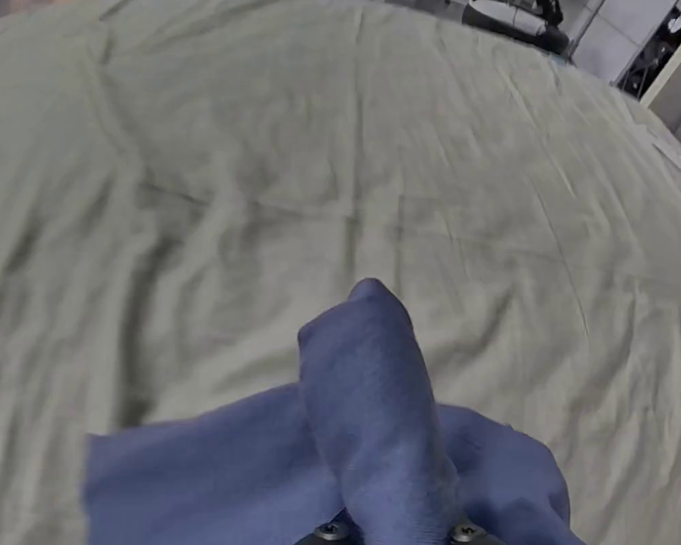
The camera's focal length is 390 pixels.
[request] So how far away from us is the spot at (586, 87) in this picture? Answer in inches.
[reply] 28.8
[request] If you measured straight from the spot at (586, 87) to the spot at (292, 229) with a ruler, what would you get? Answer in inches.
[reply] 34.0
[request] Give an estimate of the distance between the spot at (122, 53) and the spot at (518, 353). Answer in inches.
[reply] 23.3
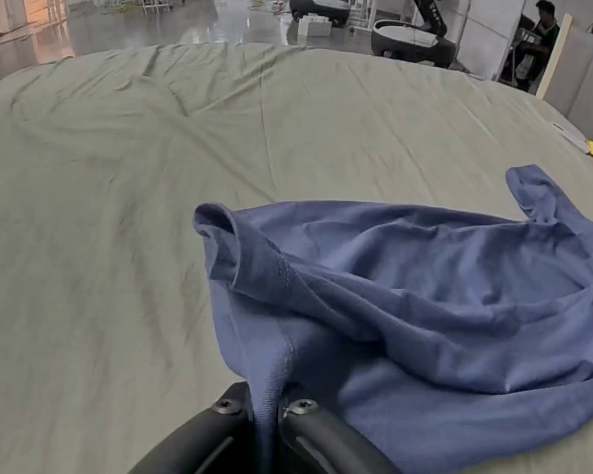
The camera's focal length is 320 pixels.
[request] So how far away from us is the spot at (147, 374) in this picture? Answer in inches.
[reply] 8.3
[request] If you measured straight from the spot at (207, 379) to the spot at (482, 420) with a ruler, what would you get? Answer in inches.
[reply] 7.8
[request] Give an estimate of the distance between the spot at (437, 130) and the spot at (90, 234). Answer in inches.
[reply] 22.9
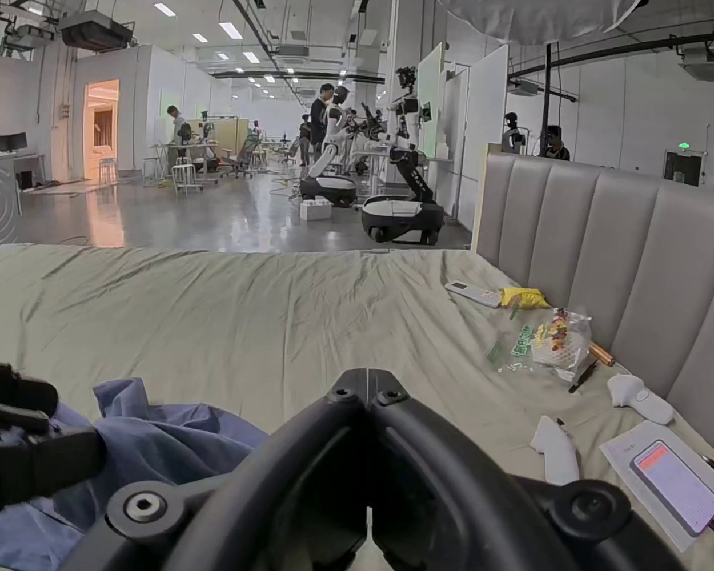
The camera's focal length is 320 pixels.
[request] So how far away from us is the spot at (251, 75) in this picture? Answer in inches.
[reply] 230.8
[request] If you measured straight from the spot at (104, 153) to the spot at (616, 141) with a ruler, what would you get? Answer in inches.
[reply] 450.8
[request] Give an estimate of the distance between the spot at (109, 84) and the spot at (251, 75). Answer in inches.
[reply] 132.0
